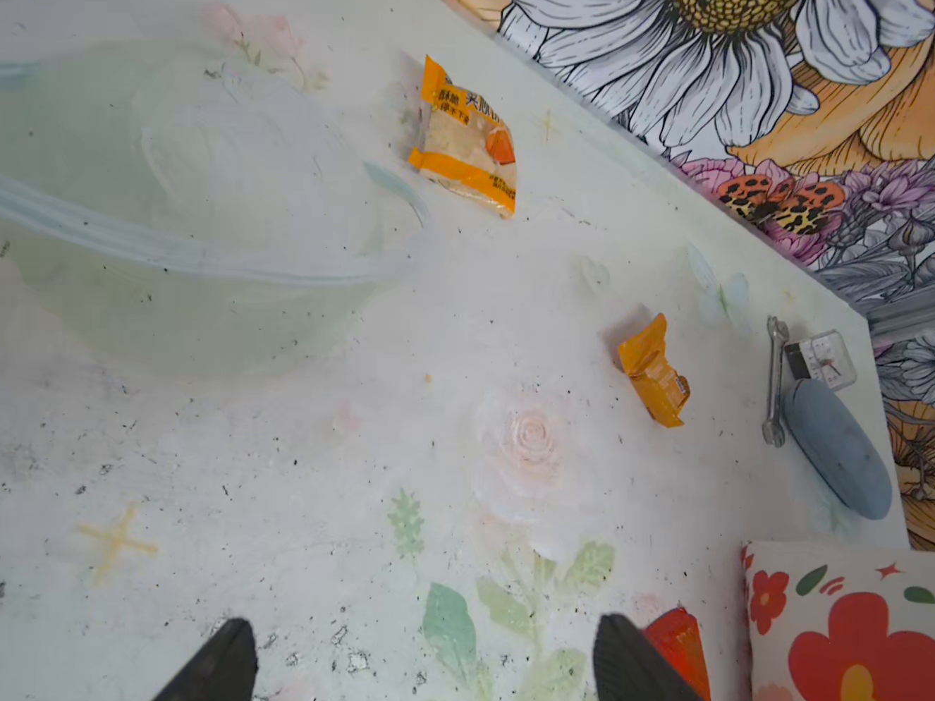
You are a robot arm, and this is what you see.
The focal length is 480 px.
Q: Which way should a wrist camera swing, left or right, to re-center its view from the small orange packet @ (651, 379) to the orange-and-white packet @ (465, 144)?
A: left
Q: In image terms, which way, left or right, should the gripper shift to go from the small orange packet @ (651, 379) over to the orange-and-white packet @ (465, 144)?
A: left
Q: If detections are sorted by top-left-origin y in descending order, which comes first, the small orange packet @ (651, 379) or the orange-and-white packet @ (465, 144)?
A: the small orange packet
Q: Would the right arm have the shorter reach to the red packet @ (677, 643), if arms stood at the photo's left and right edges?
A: yes
